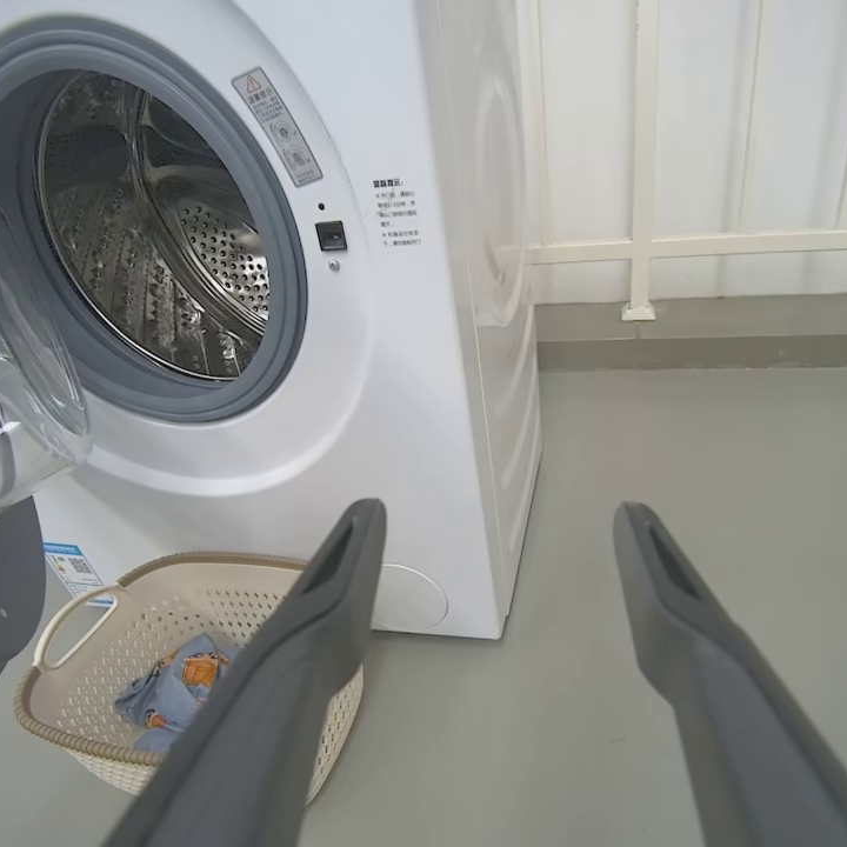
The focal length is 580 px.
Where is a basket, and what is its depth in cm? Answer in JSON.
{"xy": [197, 592], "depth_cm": 63.8}
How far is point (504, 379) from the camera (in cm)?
61.2
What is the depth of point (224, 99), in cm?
40.0
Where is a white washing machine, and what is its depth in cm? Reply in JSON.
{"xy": [244, 160], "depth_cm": 41.6}
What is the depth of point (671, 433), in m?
0.95
